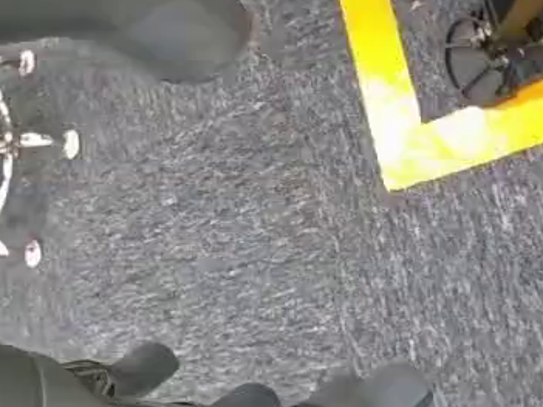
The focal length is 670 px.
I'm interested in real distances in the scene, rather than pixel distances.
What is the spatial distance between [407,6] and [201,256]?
42.3 centimetres

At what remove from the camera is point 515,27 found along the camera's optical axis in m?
0.592

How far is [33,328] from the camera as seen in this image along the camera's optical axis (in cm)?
115.1

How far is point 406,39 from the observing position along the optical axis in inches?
30.41

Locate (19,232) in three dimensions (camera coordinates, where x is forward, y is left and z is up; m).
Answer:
(1.185, 0.453, -0.053)

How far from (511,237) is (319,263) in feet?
0.762

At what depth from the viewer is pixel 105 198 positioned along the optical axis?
41.69 inches

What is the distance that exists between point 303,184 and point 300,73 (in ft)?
0.466

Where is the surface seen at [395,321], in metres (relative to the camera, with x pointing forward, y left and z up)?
(0.760, -0.139, -0.133)

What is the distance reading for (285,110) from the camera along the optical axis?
34.08 inches

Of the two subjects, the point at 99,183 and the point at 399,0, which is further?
the point at 99,183

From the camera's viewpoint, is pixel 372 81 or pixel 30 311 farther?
pixel 30 311

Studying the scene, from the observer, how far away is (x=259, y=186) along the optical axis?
2.899 feet

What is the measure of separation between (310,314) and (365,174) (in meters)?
0.186

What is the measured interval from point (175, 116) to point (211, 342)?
329 mm

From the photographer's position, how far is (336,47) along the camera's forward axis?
825 millimetres

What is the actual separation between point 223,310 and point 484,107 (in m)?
0.428

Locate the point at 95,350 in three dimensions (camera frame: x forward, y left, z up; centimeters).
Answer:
(105.2, 28.1, -23.4)

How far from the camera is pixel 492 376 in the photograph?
694 millimetres

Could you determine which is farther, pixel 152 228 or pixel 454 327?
pixel 152 228

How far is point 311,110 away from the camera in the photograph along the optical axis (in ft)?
2.763
